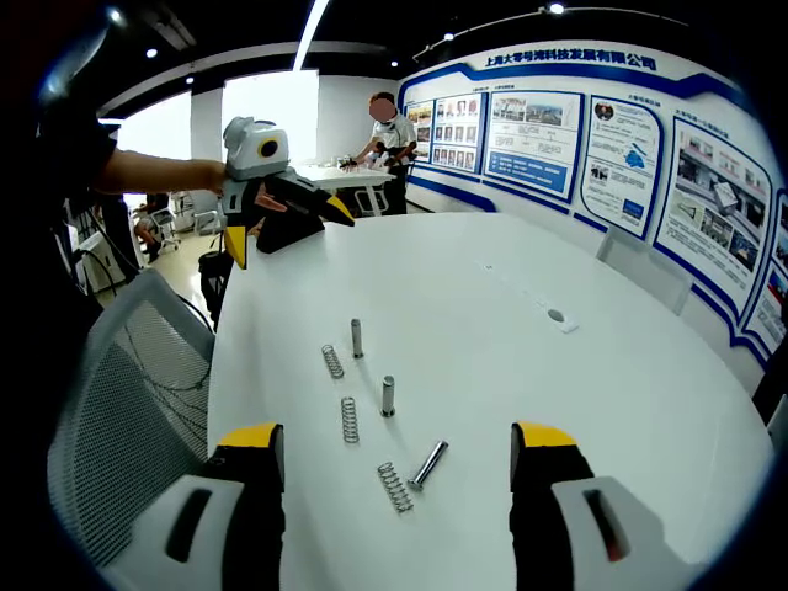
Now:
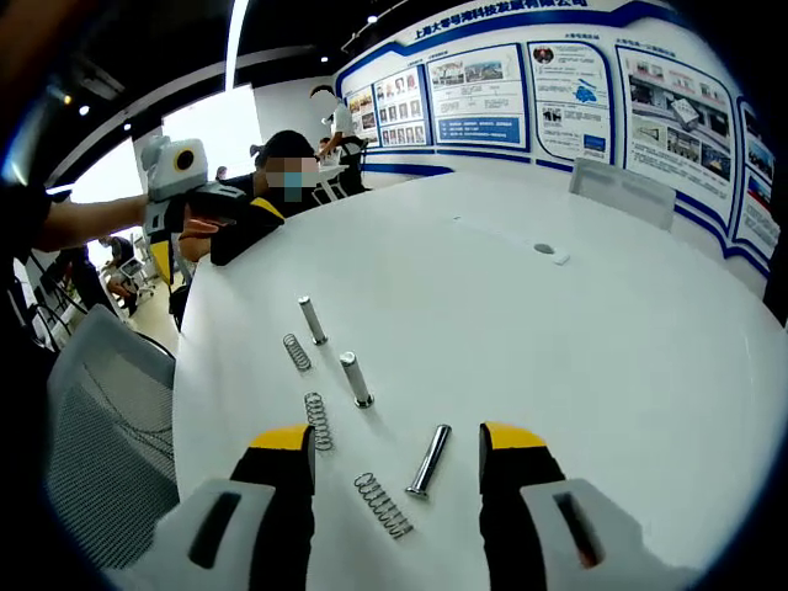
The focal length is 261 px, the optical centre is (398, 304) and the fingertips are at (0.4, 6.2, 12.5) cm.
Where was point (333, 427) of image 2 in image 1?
[360, 427]
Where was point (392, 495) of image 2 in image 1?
[402, 482]
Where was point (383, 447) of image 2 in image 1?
[396, 448]
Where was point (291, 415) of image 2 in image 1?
[325, 411]
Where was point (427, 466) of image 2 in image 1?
[426, 467]
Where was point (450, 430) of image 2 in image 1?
[447, 446]
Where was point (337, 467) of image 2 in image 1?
[360, 456]
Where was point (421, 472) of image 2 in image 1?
[420, 471]
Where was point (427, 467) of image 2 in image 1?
[425, 468]
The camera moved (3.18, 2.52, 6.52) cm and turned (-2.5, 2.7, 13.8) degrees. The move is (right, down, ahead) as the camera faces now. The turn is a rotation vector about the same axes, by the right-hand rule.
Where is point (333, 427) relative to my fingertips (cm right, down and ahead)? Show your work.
In image 1: (360, 427)
Lens distortion: too large to triangulate
Depth ≈ 19.4 cm
Right of the camera ≈ -5.4 cm
Down from the camera ≈ 10.2 cm
Offset = (right, down, depth) - fingertips = (-5.4, 10.2, 19.4) - (0.4, 6.2, 12.5) = (-5.8, 4.0, 6.9) cm
Would the fingertips close on that exact spot? no
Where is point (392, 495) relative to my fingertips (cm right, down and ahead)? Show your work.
In image 1: (402, 482)
Lens distortion: too large to triangulate
Depth ≈ 14.4 cm
Right of the camera ≈ -0.4 cm
Down from the camera ≈ 13.1 cm
Offset = (right, down, depth) - fingertips = (-0.4, 13.1, 14.4) - (0.4, 6.2, 12.5) = (-0.8, 6.9, 1.9) cm
Would the fingertips close on that exact spot? no
